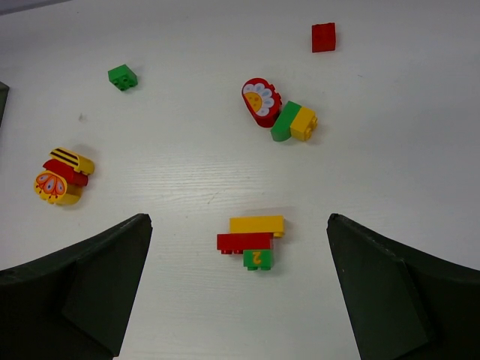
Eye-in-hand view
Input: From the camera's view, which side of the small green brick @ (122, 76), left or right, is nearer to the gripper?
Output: right
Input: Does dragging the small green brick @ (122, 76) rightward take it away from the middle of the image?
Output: no
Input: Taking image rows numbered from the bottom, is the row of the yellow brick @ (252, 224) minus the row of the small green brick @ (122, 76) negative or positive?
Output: negative
